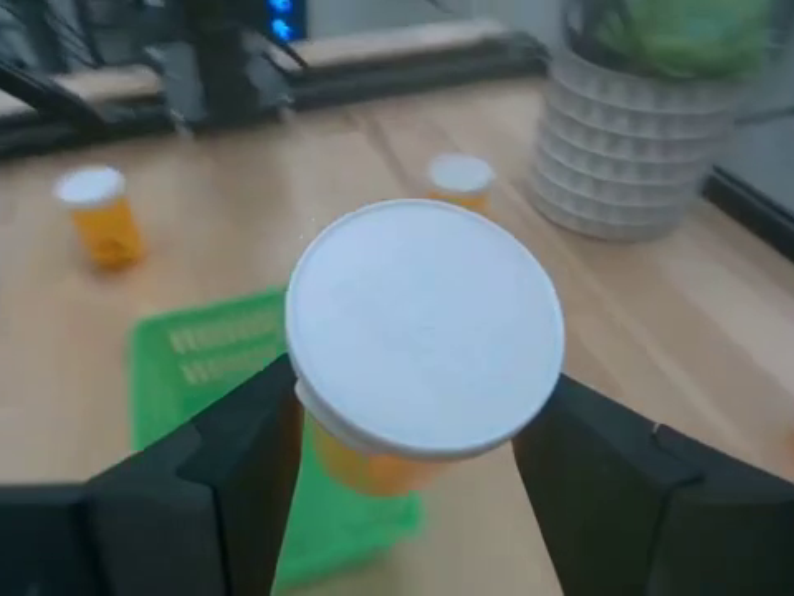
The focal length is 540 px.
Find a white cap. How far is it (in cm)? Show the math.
Position in the image: (427, 330)
Opposite edges: (286, 327), (563, 327)
Size in the image = 563 - 286 = 277 px
Actual size ≈ 4.5 cm
Distance from the camera = focal length × actual size / size in the image = 540 × 4.5 / 277 = 8.8 cm
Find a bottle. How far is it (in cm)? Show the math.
Position in the image: (88, 189)
Opposite edges: (81, 169), (128, 264)
Size in the image = √((128 - 81)² + (264 - 169)²) = 106 px
Actual size ≈ 7.5 cm
Distance from the camera = focal length × actual size / size in the image = 540 × 7.5 / 106 = 38.2 cm
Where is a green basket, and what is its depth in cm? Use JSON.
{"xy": [202, 348], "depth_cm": 30.9}
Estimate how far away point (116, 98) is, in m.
0.576
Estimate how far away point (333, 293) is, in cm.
8.7
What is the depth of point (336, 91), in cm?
58.7
